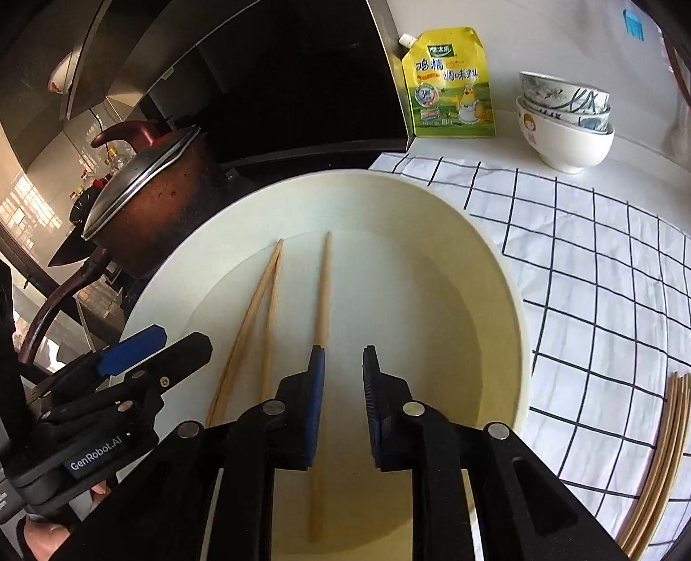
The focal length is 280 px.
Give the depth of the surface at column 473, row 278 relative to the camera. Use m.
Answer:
Around 0.146 meters.
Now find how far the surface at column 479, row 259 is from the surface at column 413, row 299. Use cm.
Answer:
Around 6.1 centimeters.
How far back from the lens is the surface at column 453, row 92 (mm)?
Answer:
Around 304 millimeters.
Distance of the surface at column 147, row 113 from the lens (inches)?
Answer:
Around 19.5 inches.
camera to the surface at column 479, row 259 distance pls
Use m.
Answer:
Around 0.133 meters.
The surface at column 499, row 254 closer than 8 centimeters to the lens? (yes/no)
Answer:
No.
